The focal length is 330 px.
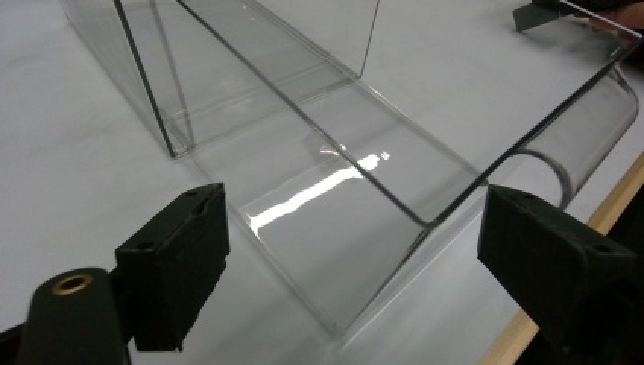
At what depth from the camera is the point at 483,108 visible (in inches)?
10.19

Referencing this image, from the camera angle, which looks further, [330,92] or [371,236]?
[330,92]

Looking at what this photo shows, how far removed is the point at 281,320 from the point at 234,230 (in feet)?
0.166

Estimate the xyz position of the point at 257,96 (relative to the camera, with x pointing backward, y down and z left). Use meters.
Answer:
(-0.234, -0.061, 0.046)

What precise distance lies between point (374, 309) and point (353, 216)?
0.050 meters

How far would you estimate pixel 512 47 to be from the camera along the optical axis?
331 mm

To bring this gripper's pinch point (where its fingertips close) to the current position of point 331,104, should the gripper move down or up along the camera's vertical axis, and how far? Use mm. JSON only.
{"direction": "up", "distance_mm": 64}

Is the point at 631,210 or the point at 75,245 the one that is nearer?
the point at 75,245

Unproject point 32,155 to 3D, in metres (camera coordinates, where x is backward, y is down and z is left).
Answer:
(-0.181, -0.015, 0.160)

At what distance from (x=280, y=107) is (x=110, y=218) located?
0.124 meters

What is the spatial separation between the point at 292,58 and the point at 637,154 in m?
0.272

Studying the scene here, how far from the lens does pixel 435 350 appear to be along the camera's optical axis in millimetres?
141

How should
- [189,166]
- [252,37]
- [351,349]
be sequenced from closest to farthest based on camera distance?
[351,349]
[189,166]
[252,37]

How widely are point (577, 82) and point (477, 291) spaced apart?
0.846 feet

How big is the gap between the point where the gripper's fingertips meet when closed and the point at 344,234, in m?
0.062

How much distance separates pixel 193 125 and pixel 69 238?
0.091 meters

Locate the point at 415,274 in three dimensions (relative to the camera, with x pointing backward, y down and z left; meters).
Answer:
(-0.163, 0.045, -0.046)

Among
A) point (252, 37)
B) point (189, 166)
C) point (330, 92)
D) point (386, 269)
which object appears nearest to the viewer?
point (386, 269)

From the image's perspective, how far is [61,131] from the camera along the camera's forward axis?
194 mm

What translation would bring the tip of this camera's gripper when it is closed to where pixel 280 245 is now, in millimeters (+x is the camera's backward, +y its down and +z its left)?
(-51, 24, 30)

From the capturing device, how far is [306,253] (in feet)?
0.536

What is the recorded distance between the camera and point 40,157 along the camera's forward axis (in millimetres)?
181

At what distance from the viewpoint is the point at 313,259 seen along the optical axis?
0.161 m

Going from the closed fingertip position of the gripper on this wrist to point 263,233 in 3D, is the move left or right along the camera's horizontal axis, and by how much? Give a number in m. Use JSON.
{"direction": "left", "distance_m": 0.039}

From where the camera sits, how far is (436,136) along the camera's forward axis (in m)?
0.231

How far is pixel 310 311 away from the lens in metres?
0.146

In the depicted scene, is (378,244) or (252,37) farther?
(252,37)
